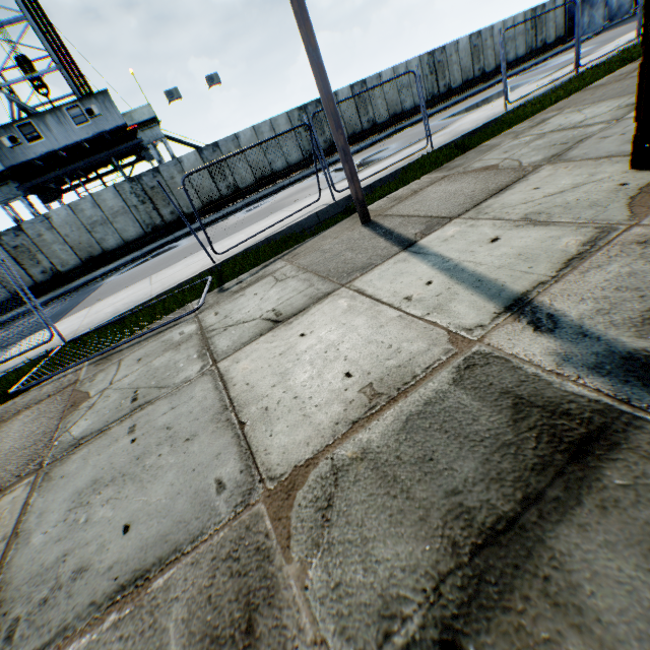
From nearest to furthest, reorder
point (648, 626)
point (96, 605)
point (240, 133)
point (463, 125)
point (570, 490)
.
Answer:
1. point (648, 626)
2. point (570, 490)
3. point (96, 605)
4. point (463, 125)
5. point (240, 133)

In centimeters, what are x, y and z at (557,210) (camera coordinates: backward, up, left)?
(-382, 134, -273)

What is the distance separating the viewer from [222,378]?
3.51 m

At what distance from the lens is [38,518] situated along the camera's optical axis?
2.75 meters

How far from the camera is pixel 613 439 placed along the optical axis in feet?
5.32

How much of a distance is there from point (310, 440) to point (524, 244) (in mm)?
3026

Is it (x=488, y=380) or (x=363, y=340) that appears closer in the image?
(x=488, y=380)

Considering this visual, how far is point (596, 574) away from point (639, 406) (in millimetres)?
917

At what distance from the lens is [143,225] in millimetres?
18750

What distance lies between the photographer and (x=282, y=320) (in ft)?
13.6

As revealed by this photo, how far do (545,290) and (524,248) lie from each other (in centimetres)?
89

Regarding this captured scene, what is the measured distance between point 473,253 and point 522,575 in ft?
10.3

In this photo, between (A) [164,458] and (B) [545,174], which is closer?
(A) [164,458]

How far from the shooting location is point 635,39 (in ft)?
44.0

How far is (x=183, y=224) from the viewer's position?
64.3 feet

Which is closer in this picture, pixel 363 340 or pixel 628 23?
pixel 363 340

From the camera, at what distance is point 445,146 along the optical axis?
934cm

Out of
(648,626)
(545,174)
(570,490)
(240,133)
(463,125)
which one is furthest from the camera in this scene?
(240,133)

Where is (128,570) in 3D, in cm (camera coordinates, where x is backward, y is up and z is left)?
(-203, -153, 123)

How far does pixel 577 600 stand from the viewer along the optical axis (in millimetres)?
1222

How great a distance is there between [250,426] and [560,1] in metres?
41.7

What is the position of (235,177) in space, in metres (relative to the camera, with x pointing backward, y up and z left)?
(-20.09, 9.14, 5.56)

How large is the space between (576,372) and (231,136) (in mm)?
21964
